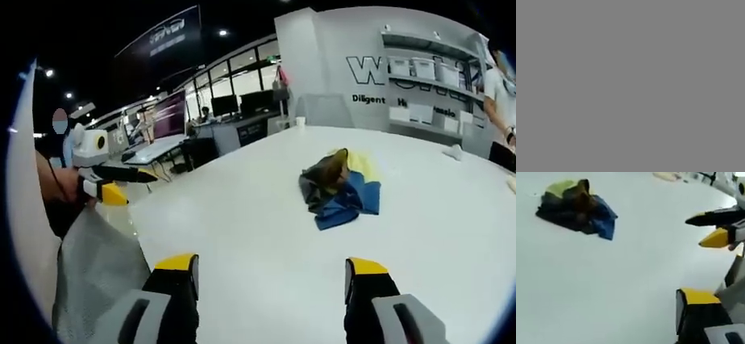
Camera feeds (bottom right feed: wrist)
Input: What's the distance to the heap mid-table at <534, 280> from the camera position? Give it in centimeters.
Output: 27.3 cm.
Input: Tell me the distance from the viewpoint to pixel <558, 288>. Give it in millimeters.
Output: 281 mm.
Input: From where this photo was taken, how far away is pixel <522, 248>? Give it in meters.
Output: 0.314 m.
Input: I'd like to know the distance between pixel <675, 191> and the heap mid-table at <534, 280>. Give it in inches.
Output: 39.6 in.
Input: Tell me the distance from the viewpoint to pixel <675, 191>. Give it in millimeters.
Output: 1036 mm.
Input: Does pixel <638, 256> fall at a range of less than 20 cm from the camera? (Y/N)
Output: N.
